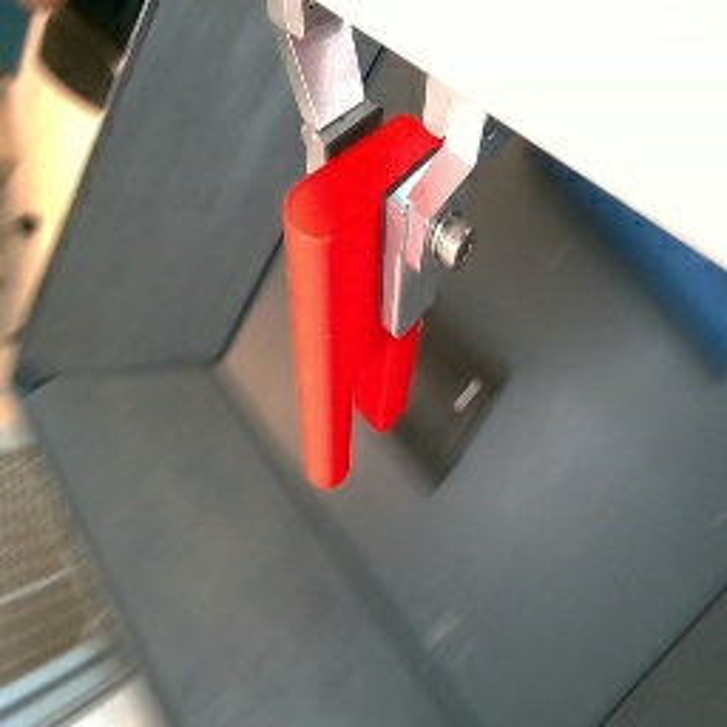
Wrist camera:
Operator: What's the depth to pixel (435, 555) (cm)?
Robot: 45.8 centimeters
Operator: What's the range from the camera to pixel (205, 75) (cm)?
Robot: 47.4 centimeters
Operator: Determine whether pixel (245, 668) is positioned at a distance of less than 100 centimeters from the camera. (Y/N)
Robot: Y
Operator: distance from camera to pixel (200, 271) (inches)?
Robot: 21.3 inches
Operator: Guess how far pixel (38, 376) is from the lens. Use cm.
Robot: 54.8 centimeters
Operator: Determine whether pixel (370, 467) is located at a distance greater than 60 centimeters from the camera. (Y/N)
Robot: N
